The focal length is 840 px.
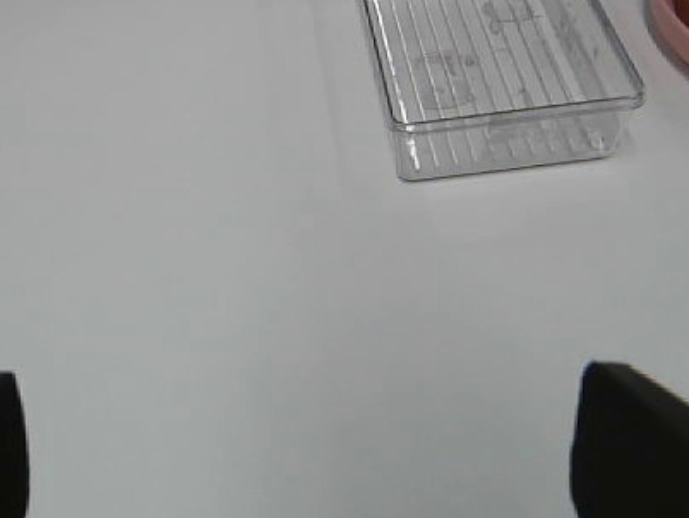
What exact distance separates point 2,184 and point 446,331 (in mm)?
270

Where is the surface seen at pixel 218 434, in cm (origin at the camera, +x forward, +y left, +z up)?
(38.8, 5.7, -8.0)

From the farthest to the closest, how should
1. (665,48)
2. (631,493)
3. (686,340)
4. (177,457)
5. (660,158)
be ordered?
(665,48), (660,158), (686,340), (177,457), (631,493)

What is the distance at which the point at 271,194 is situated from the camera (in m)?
0.475

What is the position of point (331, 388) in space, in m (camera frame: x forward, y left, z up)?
(0.401, 0.006, -0.060)

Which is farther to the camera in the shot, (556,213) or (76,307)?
(556,213)

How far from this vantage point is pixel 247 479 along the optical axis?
0.376m

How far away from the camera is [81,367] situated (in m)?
0.411

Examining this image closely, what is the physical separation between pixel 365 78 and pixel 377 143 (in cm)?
5.8

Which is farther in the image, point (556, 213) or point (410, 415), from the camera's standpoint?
point (556, 213)

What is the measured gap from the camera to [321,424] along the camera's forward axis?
390 mm

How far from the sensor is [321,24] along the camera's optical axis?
56.5 centimetres

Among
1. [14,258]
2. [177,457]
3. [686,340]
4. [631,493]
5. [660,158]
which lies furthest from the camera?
[660,158]

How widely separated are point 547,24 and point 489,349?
250mm

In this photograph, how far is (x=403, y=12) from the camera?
0.569m

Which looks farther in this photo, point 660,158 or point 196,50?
point 196,50

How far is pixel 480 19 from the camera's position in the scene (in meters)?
0.561

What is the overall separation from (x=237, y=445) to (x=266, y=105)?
223mm

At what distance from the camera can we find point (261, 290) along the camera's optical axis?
43.6 centimetres

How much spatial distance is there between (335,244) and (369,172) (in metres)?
0.055

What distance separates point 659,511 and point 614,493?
1.1cm

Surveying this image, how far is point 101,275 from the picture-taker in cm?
44.4

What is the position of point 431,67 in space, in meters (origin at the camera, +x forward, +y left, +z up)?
(0.534, -0.055, 0.121)
